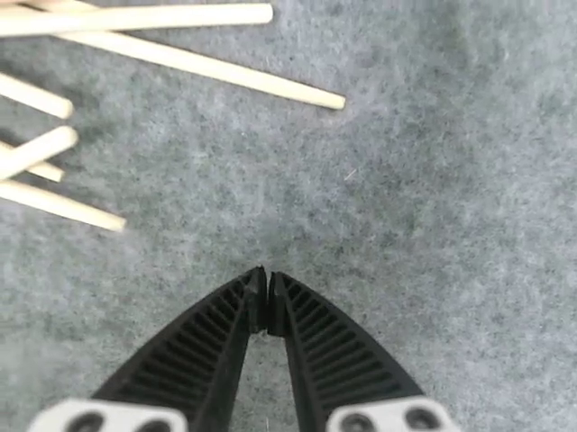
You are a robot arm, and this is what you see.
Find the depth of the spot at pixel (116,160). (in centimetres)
Approximately 12.4 cm

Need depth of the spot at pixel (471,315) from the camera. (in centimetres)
Approximately 14.8 cm

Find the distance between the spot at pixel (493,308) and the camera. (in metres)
Approximately 0.150 m

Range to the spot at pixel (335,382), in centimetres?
Approximately 8.3 cm

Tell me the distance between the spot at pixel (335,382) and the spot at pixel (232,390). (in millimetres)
Approximately 29 mm

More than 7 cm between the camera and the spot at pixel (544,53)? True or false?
True

